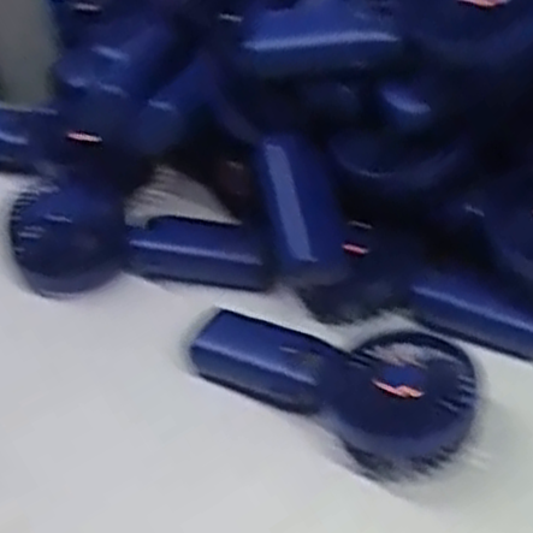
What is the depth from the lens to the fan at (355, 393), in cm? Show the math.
Opposite edges: (190, 364), (479, 397)
Real size parallel to the image plane ≈ 17.1 cm
Size in the image = √((479 - 190)² + (397 - 364)²) = 291 px
Focal length ≈ 940 px
Distance = focal length · real size / size in the image = 940 · 17.1 / 291 = 55.2 cm
